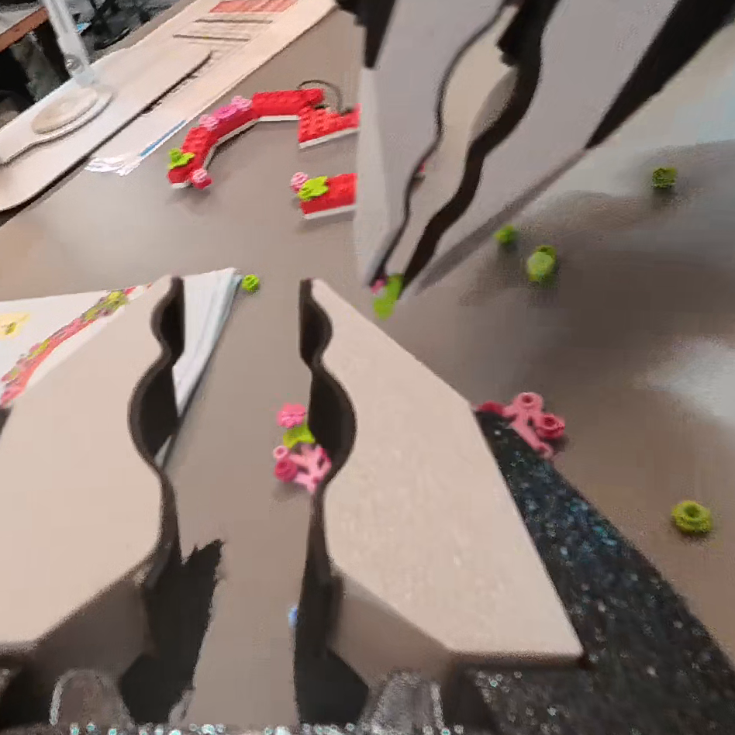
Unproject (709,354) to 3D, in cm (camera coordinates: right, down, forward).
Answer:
(9.3, -0.4, 20.4)

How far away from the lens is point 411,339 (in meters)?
0.23

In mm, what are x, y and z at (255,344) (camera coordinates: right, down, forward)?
(-49, -9, 250)

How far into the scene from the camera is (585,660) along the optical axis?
7.0 cm

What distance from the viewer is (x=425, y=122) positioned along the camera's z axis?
17.3 cm

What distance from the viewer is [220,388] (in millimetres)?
237

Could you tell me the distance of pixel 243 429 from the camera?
222mm

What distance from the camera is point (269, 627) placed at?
0.17m

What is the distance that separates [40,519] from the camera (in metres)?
0.07

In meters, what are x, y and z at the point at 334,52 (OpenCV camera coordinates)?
(-0.028, -0.213, 0.419)

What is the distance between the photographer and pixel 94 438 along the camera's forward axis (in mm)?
82

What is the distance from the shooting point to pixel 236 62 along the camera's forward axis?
0.46 meters
